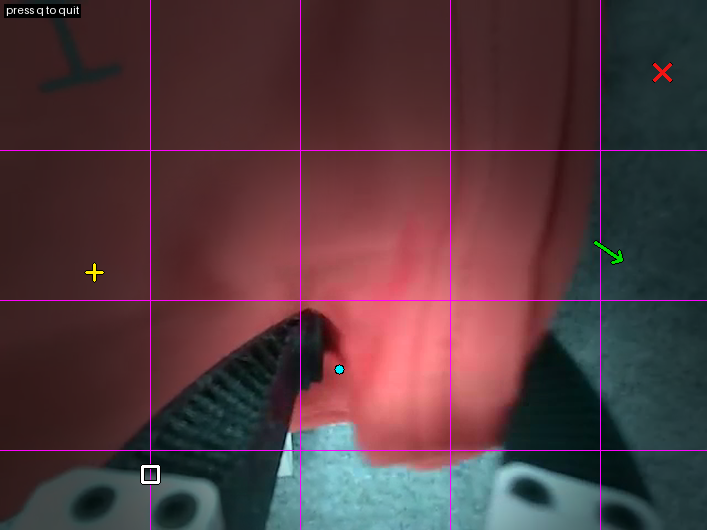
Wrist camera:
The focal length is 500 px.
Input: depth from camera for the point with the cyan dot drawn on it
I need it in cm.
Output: The point with the cyan dot drawn on it appears at a camera distance of 13.0 cm.
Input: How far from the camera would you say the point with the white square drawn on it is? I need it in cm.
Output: The distance from the camera to the point with the white square drawn on it is 8.1 cm.
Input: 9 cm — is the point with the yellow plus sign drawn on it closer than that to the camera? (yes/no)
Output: No
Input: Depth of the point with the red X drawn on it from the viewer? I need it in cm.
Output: From the look of it, the point with the red X drawn on it is 9.9 cm from the camera.
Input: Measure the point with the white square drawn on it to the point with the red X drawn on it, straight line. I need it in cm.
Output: Measured point to point, the point with the white square drawn on it and the point with the red X drawn on it are 12.0 cm apart.
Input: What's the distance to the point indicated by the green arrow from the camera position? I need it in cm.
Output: The estimated depth of the point indicated by the green arrow from the camera is 11.4 cm.
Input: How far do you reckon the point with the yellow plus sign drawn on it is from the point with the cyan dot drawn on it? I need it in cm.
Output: The 3D distance between the point with the yellow plus sign drawn on it and the point with the cyan dot drawn on it comes to 7.3 cm.
